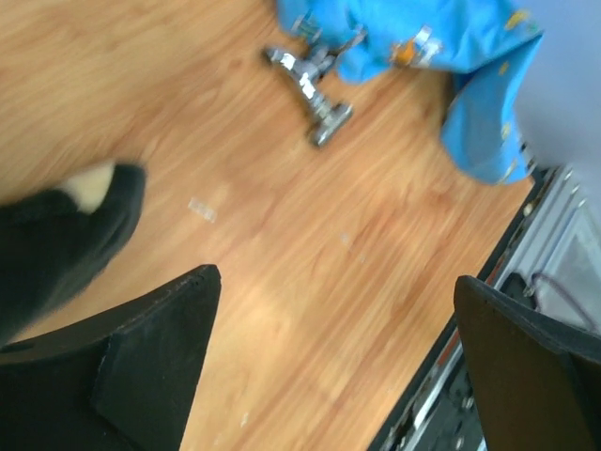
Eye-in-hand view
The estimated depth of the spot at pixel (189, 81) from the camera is 34.5 cm.
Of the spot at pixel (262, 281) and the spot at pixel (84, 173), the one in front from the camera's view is the spot at pixel (84, 173).
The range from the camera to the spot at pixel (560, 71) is 50.3 cm.
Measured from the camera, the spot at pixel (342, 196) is 41.1 cm away.
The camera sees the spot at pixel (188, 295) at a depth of 12.2 cm.
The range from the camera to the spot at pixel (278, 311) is 37.6 cm.
